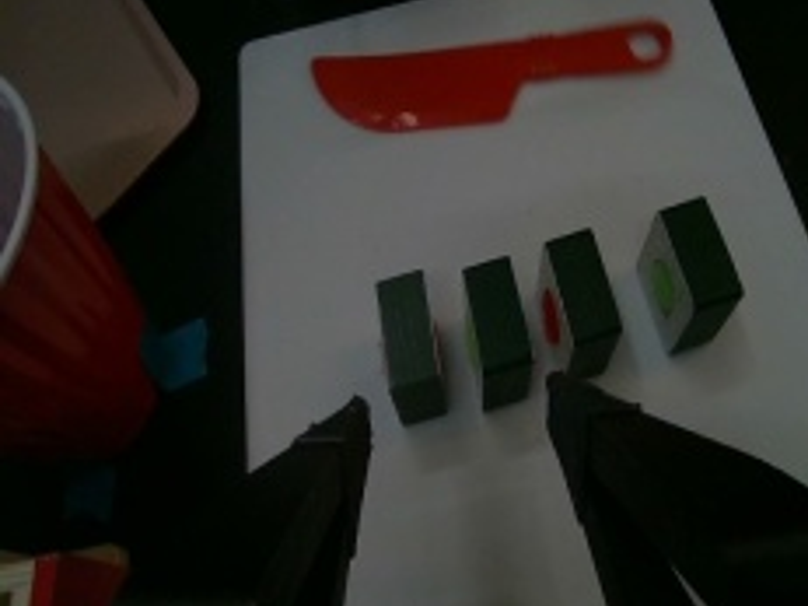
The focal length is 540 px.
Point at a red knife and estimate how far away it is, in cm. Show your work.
Pixel: (473, 82)
Edge pixels: (326, 98), (667, 59)
Span in the image = √((667 - 326)² + (98 - 59)²) = 343 px
Actual span ≈ 16.6 cm
Depth = focal length · actual span / span in the image = 540 · 16.6 / 343 = 26.1 cm
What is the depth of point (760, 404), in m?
0.205
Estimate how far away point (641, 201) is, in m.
0.235
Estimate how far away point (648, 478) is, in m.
0.092
